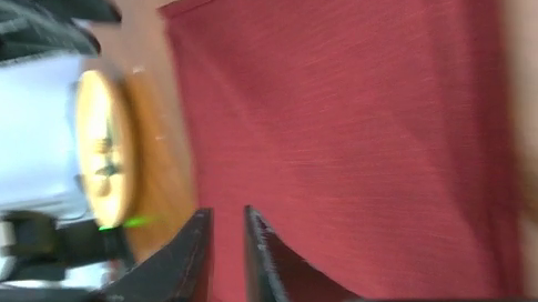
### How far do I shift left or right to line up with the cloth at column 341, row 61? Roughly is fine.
55 mm to the right

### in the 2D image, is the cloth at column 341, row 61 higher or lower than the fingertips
higher

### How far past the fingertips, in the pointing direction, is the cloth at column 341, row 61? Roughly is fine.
~94 mm

